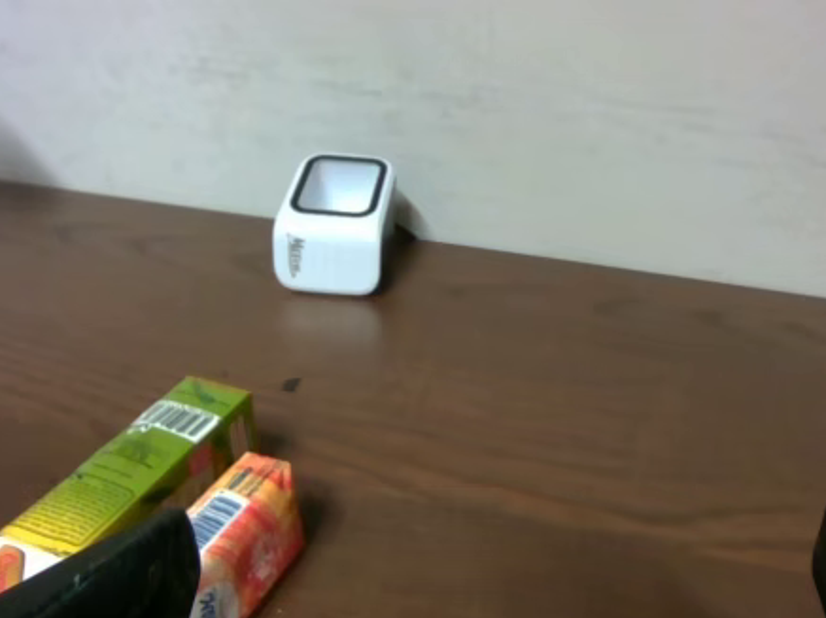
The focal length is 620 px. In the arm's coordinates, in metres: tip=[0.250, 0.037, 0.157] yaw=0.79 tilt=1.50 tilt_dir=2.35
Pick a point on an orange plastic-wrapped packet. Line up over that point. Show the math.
Orange plastic-wrapped packet: at (244, 516)
Spot straight below the gripper: below the image
Gap right in the image ≈ -0.095 m
Gap up in the image ≈ 0.110 m
Image right, in the arm's axes = (cos(yaw), sin(yaw)) = (cos(0.79), sin(0.79)) = (0.704, 0.710)
Image up, in the arm's axes = (-sin(yaw), cos(yaw)) = (-0.710, 0.704)
Move = gap right × image right + gap up × image up = -0.095 × (0.704, 0.710) + 0.110 × (-0.710, 0.704) = (-0.145, 0.010) m
Goal = tip + move = (0.250, 0.037) + (-0.145, 0.010) = (0.105, 0.047) m
Distance to move = √((-0.145)² + 0.010²) = 0.145 m
Lined up to begin with (within 0.02 m)? 0.145 ≥ 0.02, so no
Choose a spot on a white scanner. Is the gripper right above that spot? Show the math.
White scanner: at (333, 227)
Spot straight below the gripper: below the image
Gap right in the image ≈ -0.126 m
Gap up in the image ≈ 0.399 m
Image right, in the arm's axes = (cos(yaw), sin(yaw)) = (cos(0.79), sin(0.79)) = (0.704, 0.710)
Image up, in the arm's axes = (-sin(yaw), cos(yaw)) = (-0.710, 0.704)
Move = gap right × image right + gap up × image up = -0.126 × (0.704, 0.710) + 0.399 × (-0.710, 0.704) = (-0.372, 0.191) m
Goal = tip + move = (0.250, 0.037) + (-0.372, 0.191) = (-0.122, 0.228) m
Distance to move = √((-0.372)² + 0.191²) = 0.418 m
Lined up (within 0.02 m)? 0.418 ≥ 0.02, so no
